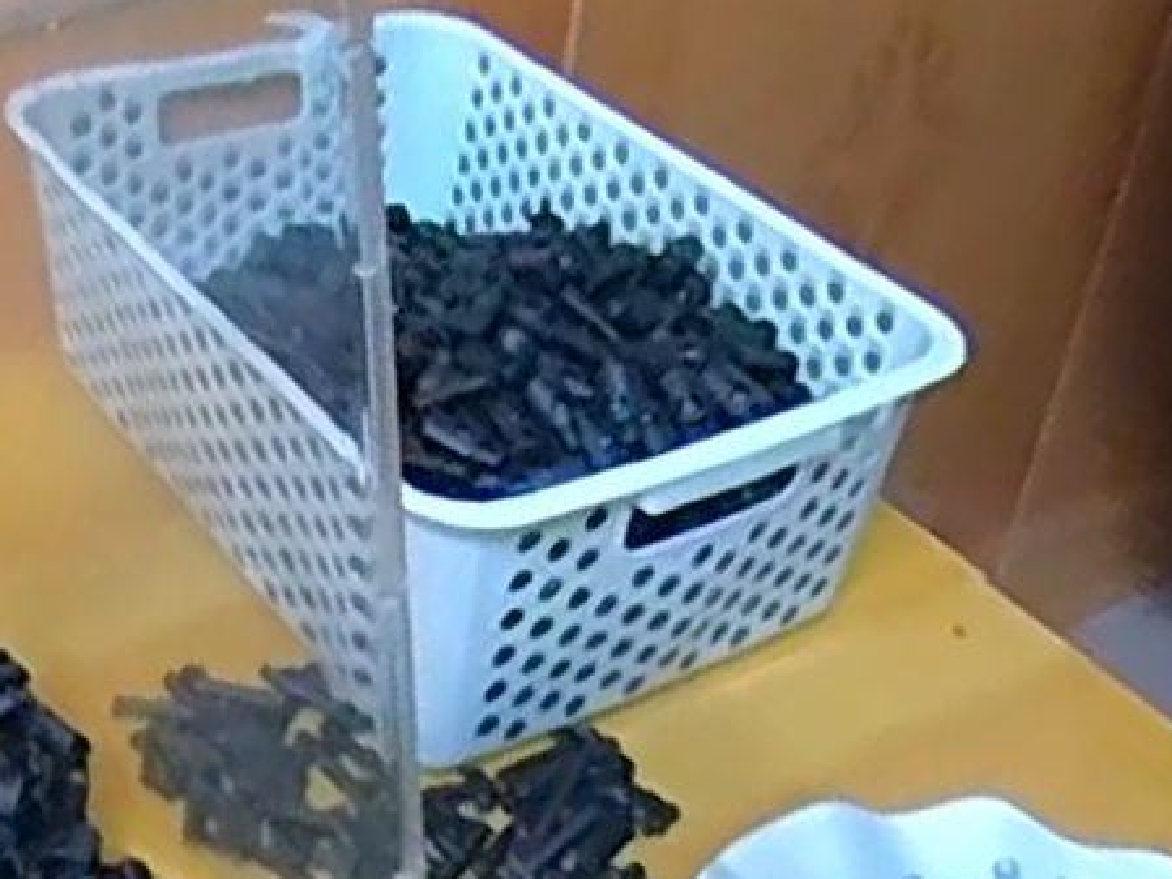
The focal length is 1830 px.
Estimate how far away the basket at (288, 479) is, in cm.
64.8
